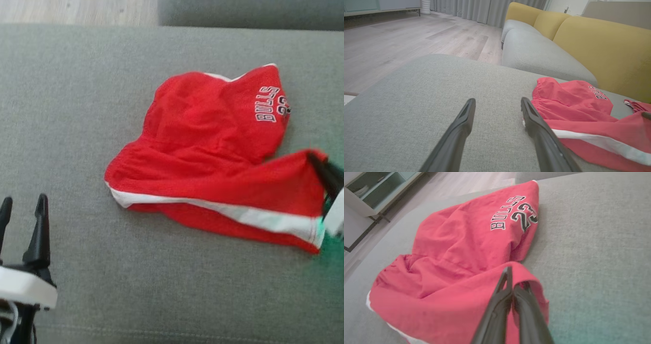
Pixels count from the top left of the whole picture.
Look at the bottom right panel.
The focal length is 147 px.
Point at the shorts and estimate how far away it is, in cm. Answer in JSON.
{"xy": [460, 259], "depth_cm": 17.8}
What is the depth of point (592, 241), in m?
0.16
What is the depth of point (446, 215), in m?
0.24
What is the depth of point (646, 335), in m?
0.10
